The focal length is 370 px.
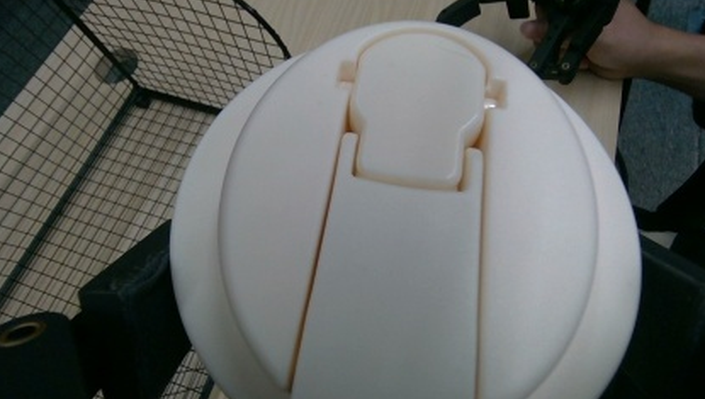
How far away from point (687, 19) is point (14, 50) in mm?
2294

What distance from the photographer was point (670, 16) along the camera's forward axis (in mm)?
1211

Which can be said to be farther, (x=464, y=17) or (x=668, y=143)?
(x=668, y=143)

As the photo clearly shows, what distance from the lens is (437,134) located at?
63mm

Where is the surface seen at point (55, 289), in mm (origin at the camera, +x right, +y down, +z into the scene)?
(-261, 79, 323)

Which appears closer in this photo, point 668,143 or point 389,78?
point 389,78

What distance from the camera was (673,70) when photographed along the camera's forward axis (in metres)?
0.324

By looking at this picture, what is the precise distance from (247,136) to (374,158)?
0.024m

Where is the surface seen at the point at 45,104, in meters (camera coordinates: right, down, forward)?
(-0.332, -0.103, 0.396)

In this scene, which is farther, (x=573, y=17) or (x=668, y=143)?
(x=668, y=143)

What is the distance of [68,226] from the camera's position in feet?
1.127

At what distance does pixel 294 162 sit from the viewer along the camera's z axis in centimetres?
6.4

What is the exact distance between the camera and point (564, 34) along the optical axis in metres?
0.280

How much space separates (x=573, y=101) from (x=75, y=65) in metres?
0.538

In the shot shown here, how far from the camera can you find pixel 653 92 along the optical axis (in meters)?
1.073

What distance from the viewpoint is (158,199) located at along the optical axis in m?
0.348

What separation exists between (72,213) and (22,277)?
6.7cm

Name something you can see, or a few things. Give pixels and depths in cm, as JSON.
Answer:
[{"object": "lid", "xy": [410, 216], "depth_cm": 5.8}, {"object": "basket", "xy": [95, 155], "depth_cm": 36.8}]
